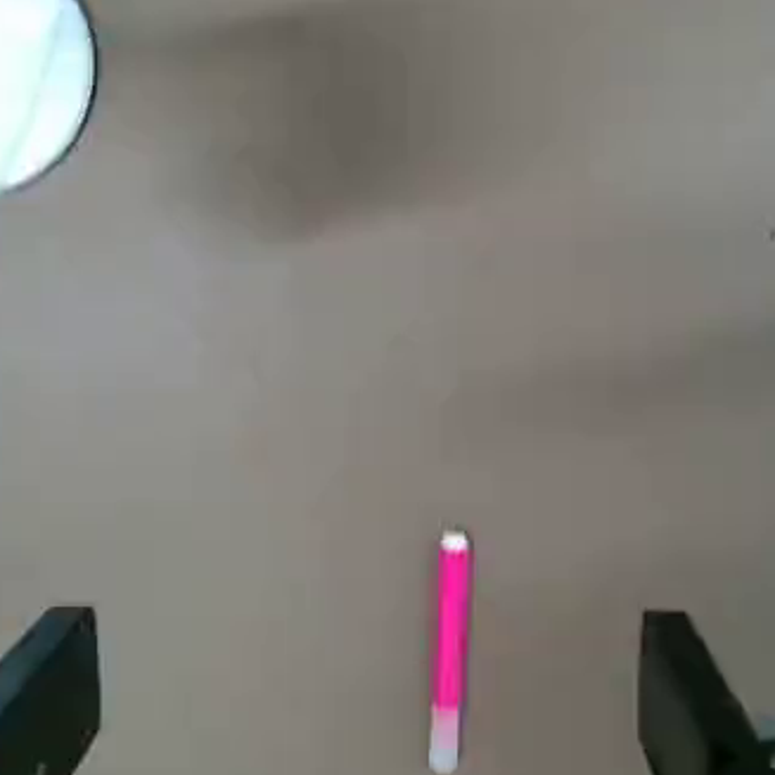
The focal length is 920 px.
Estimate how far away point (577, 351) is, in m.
0.501
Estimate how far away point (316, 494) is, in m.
0.505
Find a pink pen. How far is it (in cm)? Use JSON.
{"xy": [451, 655], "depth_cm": 50.0}
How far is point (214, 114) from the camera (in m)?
0.493
